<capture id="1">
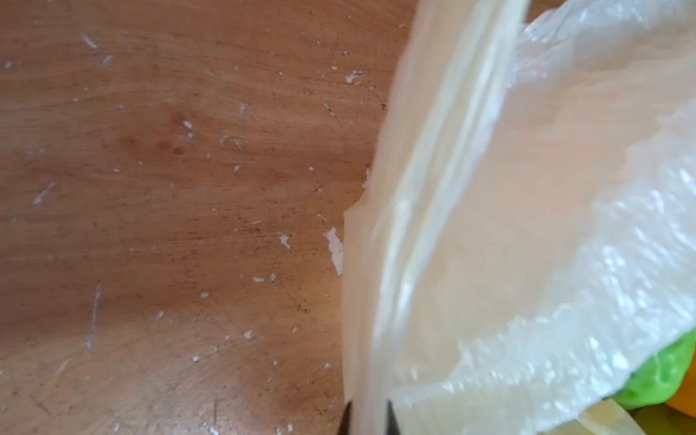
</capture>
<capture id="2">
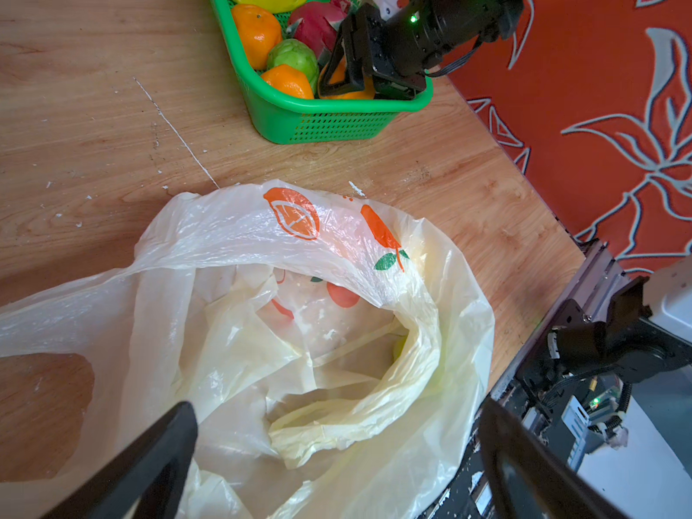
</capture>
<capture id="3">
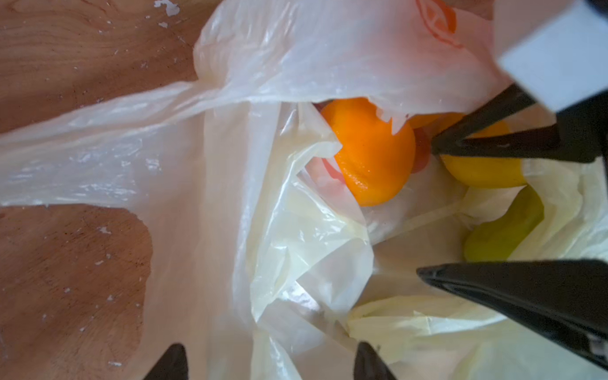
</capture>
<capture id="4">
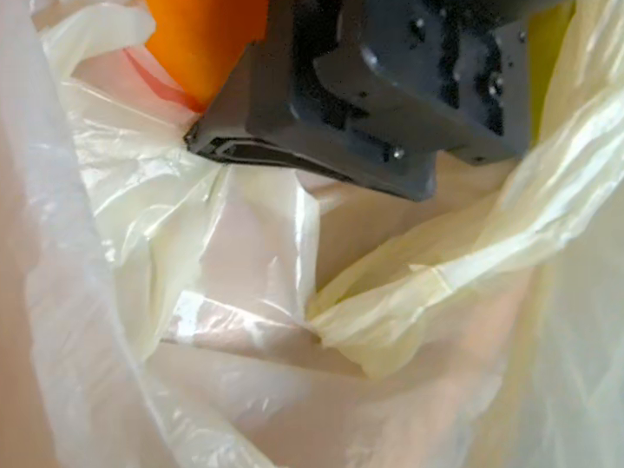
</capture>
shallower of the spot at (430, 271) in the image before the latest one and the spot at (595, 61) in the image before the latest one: The spot at (595, 61) in the image before the latest one
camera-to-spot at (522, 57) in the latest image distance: 14.6 cm
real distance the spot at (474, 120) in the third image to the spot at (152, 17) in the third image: 21.6 cm
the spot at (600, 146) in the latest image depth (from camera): 14.7 cm
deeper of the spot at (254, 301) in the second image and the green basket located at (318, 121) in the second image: The green basket located at (318, 121) in the second image
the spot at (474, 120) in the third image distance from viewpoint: 17.9 cm
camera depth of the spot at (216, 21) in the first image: 16.7 cm
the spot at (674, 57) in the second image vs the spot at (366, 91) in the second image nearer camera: The spot at (366, 91) in the second image
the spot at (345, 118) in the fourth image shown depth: 13.1 cm
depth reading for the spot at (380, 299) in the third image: 23.2 cm
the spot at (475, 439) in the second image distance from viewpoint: 34.4 cm
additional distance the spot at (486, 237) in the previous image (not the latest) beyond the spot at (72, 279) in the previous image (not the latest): 10.4 cm
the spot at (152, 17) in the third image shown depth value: 19.7 cm
